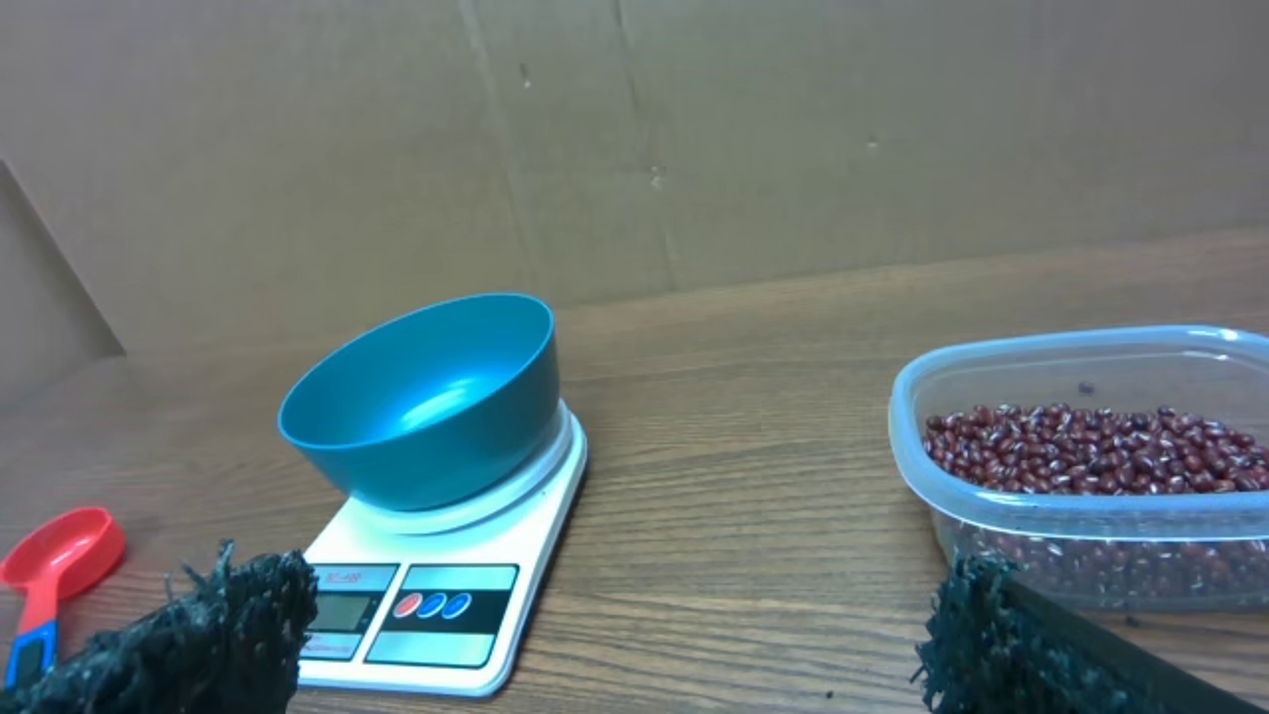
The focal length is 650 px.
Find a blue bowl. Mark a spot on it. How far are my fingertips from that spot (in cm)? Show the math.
Where the fingertips would meet: pixel (627, 591), depth ≈ 9.5 cm
Blue bowl: pixel (411, 407), depth ≈ 45.6 cm
Forward = object depth - fingertip depth = 45.6 - 9.5 = 36.1 cm
Right of the fingertips ≈ -15.4 cm
Down from the fingertips ≈ 0.3 cm
Straight-line distance = √(forward² + right² + down²) = √(36.1² + (-15.4)² + 0.3²) = 39.2 cm
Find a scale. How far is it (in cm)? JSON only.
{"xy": [429, 574], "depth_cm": 34.3}
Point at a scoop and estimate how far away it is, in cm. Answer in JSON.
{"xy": [68, 554], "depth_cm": 44.0}
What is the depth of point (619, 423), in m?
0.466
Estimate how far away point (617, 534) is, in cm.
36.6
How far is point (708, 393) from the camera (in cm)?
47.3
